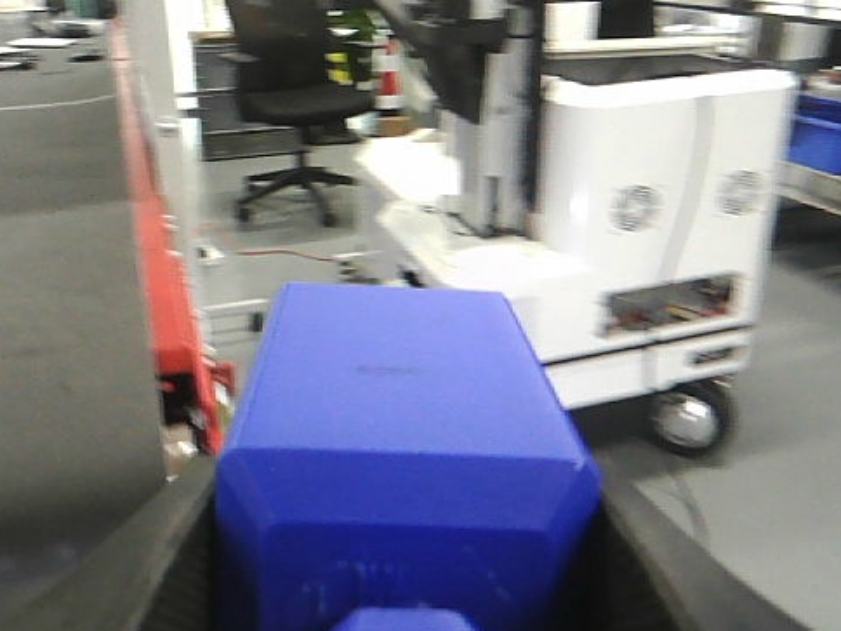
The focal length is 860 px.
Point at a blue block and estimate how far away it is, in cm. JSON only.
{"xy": [407, 468], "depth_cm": 10.3}
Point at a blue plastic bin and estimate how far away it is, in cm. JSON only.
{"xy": [840, 138], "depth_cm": 270.4}
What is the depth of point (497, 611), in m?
0.102
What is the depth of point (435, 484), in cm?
10.2
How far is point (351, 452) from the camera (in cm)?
10.4
